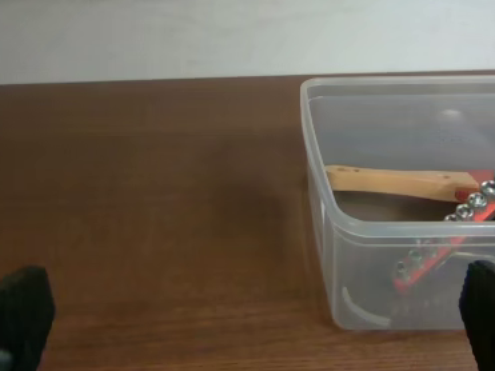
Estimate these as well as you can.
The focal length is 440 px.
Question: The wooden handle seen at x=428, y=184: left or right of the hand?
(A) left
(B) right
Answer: B

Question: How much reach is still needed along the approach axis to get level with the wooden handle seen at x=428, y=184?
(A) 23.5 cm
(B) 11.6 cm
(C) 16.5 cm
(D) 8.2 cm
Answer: A

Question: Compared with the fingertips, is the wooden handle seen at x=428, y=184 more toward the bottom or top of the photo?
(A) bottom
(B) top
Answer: B

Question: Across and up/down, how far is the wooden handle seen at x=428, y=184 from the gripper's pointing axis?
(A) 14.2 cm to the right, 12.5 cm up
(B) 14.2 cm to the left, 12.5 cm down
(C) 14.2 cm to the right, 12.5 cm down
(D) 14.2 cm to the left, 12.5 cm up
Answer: C

